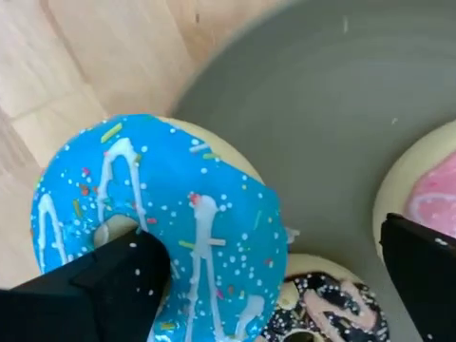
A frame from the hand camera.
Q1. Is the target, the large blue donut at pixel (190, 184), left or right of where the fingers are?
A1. left

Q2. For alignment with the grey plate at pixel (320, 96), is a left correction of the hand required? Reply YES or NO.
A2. NO

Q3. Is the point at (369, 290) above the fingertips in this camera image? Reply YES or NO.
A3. NO

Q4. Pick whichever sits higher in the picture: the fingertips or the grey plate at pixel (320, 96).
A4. the grey plate at pixel (320, 96)

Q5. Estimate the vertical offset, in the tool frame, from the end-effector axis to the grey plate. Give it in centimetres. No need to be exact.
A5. up: 4 cm

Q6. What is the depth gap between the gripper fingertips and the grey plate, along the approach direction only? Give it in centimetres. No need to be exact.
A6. about 2 cm

